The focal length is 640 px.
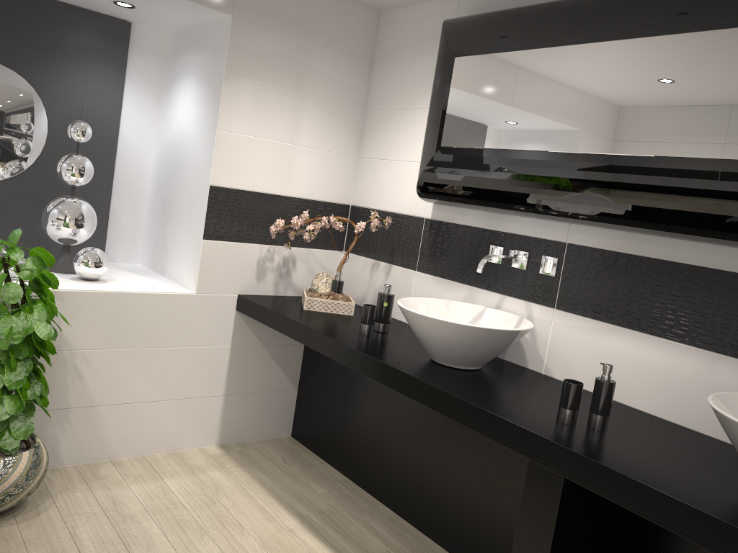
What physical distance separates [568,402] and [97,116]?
2960 millimetres

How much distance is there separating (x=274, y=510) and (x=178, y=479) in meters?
0.52

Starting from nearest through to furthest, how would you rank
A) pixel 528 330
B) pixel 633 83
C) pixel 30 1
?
pixel 633 83 < pixel 528 330 < pixel 30 1

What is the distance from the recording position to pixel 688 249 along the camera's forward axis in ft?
7.34

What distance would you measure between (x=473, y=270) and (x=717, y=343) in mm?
1120

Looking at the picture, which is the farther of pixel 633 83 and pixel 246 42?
pixel 246 42

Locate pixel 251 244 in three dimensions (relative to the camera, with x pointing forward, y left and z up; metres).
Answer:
(3.41, 0.63, 0.06)

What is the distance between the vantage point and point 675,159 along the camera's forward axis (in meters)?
2.04

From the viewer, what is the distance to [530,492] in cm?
191

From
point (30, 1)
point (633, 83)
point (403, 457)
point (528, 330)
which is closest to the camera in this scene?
point (633, 83)

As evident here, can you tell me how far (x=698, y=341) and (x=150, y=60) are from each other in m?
3.22

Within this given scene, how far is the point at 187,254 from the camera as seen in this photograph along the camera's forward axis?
337cm

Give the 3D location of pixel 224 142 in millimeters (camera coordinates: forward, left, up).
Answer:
(3227, 730, 569)

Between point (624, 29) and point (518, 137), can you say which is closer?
point (624, 29)

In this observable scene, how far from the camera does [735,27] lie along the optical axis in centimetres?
192

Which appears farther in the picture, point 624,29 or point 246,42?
point 246,42

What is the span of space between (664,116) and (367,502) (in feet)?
7.15

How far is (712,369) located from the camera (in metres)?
2.15

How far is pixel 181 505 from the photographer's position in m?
2.82

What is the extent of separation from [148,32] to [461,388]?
2808 millimetres

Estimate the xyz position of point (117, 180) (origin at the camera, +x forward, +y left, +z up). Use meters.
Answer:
(3.75, 1.48, 0.44)

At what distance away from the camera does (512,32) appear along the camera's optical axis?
2594 mm

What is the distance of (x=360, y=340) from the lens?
2.77 m
